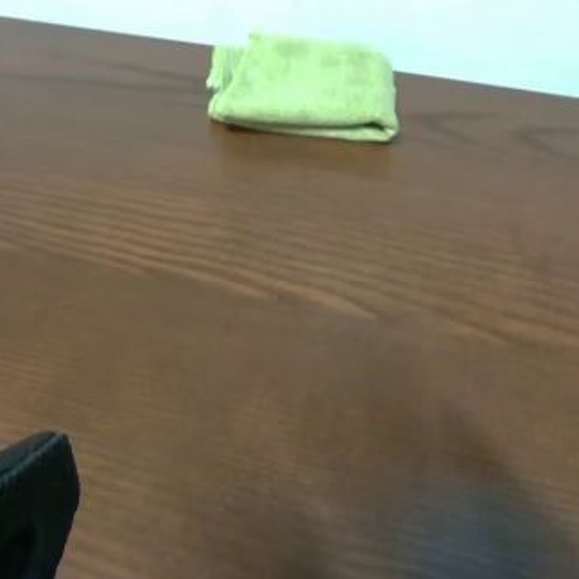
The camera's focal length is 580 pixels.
the lime-green cloth @ (296,86) distance from viewpoint (centimeters):
47
the lime-green cloth @ (296,86) tip-to-tip length (centimeters):
16
